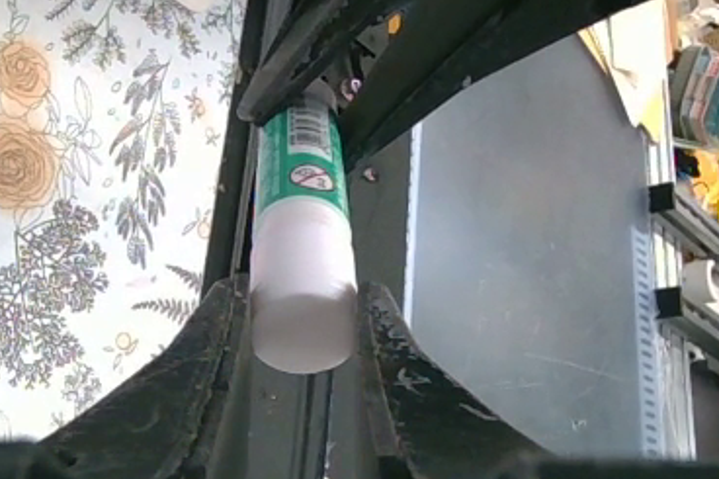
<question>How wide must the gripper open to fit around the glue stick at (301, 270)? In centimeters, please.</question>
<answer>1.8 centimeters</answer>
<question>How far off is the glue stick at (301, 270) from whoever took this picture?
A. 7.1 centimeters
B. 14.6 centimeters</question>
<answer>B</answer>
